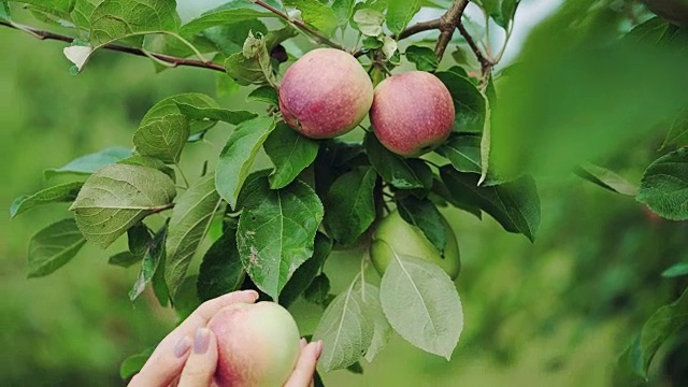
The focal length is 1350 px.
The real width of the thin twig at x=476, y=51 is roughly 0.6 cm.
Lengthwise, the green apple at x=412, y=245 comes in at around 6.6 cm.
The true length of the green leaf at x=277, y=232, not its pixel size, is 7.8 cm.
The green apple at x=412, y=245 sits 101.2 cm from the camera.
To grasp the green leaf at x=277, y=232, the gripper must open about 5.2 cm.
